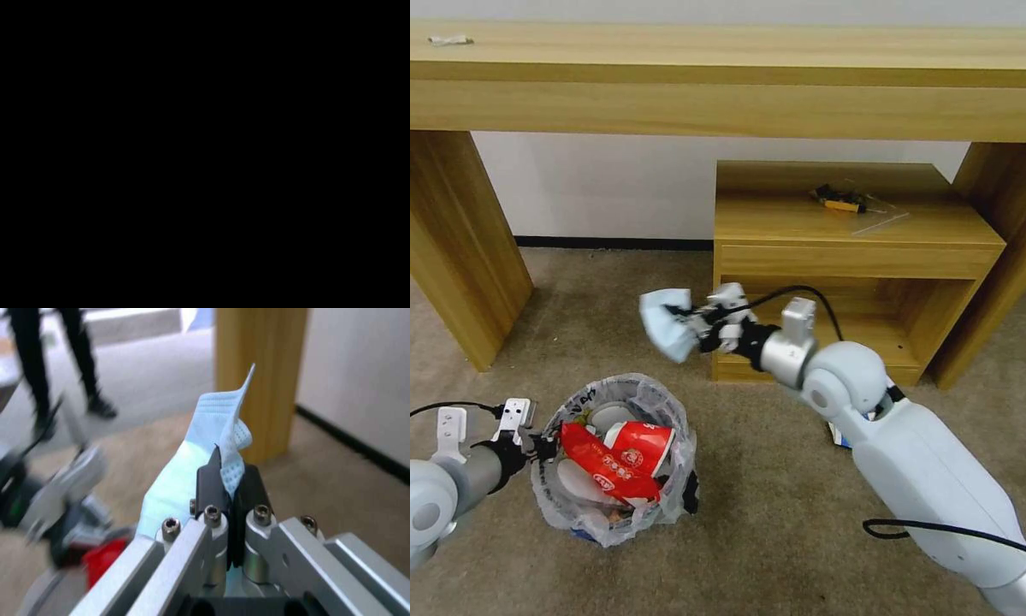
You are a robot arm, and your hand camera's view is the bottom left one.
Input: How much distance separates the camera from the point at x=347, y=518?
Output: The scene depth at the point at x=347, y=518 is 73.1cm.
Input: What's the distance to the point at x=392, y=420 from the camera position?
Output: In this image, the depth of the point at x=392, y=420 is roughly 79.6cm.
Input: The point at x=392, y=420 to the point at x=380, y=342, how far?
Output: The distance from the point at x=392, y=420 to the point at x=380, y=342 is 22.9cm.
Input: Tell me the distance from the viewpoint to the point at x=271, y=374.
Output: The point at x=271, y=374 lies at roughly 81.2cm from the camera.
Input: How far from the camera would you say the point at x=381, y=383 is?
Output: Seen from the camera, the point at x=381, y=383 lies at a depth of 80.2cm.
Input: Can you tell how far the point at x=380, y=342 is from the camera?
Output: The point at x=380, y=342 has a depth from the camera of 77.5cm.
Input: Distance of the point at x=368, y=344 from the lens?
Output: The point at x=368, y=344 is at a depth of 81.1cm.
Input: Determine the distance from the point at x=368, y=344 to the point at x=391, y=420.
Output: From the point at x=368, y=344 to the point at x=391, y=420 it is 23.9cm.
